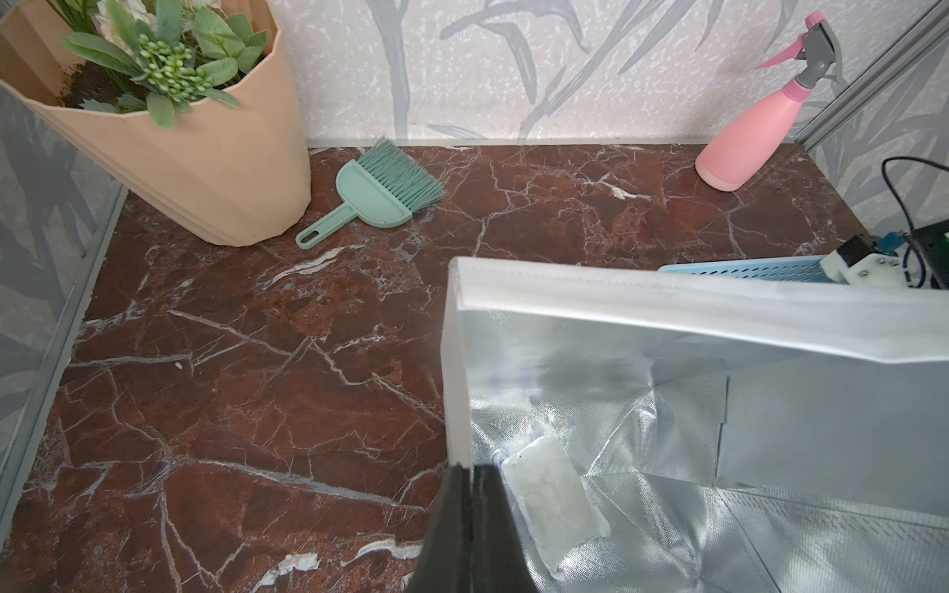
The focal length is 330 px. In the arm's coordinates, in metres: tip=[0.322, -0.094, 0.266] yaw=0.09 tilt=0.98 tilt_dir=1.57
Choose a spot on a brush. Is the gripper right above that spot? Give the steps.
Brush: pixel (387, 188)
Going straight down, the gripper lands at: (434, 489)
Error right in the image ≈ -0.084 m
Error up in the image ≈ 0.338 m
Image right, in the arm's axes = (cos(yaw), sin(yaw)) = (cos(0.09), sin(0.09)) = (0.996, 0.090)
Image up, in the arm's axes = (-sin(yaw), cos(yaw)) = (-0.090, 0.996)
Move = error right × image right + error up × image up = -0.084 × (0.996, 0.090) + 0.338 × (-0.090, 0.996) = (-0.114, 0.329) m
Target = tip + move = (0.322, -0.094) + (-0.114, 0.329) = (0.208, 0.235) m
Distance to move = √((-0.114)² + 0.329²) = 0.348 m
Lined up (within 0.02 m)? 0.348 ≥ 0.02, so no
